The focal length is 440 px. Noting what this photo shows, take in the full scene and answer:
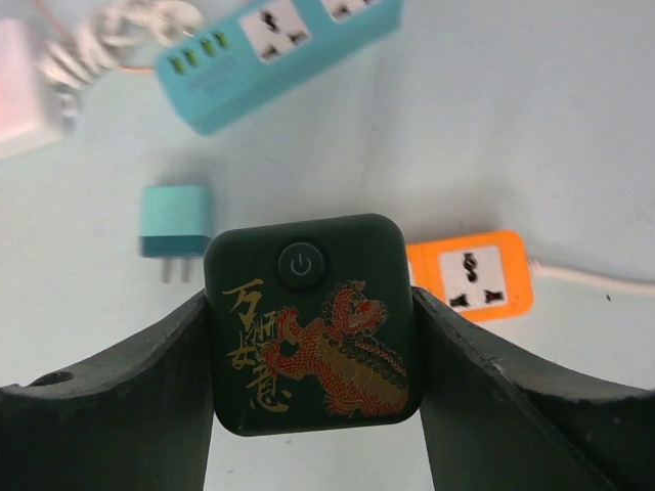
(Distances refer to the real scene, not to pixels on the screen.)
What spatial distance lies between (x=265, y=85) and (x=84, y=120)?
0.137 metres

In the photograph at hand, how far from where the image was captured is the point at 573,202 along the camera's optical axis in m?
0.276

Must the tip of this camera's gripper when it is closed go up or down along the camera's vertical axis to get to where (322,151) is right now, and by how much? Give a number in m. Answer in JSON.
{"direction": "up", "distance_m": 0.079}

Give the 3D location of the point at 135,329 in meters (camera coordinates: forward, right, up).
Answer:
(0.291, -0.129, -0.057)

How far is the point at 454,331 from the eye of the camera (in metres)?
0.104

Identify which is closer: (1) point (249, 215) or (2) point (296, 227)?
(2) point (296, 227)

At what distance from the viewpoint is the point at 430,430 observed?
0.122 meters

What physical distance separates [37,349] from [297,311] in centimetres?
26.9

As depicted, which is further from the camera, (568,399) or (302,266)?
(302,266)

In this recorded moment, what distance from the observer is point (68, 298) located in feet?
0.970

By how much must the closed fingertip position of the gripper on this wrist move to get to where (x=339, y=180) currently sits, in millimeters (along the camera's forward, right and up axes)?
(139, 11, 60)

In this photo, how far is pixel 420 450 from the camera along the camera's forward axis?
0.891 feet

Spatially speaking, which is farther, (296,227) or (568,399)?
(296,227)

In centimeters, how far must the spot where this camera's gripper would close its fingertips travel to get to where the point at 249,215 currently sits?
15.4

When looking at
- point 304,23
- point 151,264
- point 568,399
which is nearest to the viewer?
point 568,399

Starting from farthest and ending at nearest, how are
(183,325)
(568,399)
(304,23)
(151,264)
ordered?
(151,264) > (304,23) > (183,325) > (568,399)

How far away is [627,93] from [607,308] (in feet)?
0.444

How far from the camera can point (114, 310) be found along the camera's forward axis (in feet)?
0.960

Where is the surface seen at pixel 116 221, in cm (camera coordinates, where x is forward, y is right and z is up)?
(29.7, -14.5, 1.7)

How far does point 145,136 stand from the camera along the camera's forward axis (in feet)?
0.986

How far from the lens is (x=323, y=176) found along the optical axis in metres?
0.289

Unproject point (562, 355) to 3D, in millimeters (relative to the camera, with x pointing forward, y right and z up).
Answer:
(269, 143, -67)

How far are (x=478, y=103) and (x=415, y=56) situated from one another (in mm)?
52

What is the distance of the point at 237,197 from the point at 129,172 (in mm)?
79

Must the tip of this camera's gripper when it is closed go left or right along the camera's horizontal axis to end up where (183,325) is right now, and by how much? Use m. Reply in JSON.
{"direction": "left", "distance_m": 0.031}

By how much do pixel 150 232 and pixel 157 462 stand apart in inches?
8.01

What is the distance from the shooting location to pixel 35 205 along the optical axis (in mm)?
303
